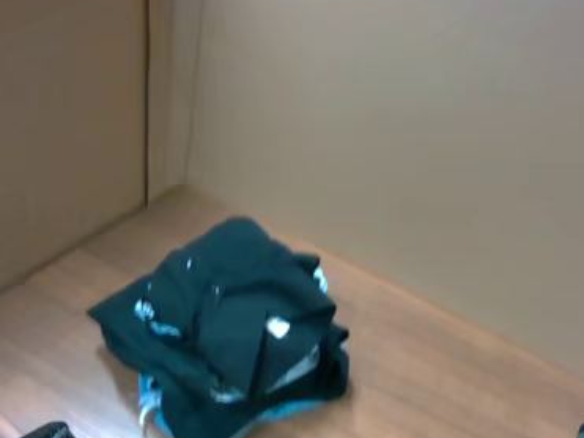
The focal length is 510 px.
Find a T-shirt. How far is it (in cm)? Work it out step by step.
Position in the image: (225, 304)
Edge pixels: (139, 382), (327, 286)
Span in the image = √((327 - 139)² + (382 - 286)²) = 211 px
Real span ≈ 25.2 cm
Distance = focal length × real span / span in the image = 510 × 25.2 / 211 = 60.9 cm
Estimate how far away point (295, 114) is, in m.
0.844
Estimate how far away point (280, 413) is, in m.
0.673
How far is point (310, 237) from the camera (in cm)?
97.1
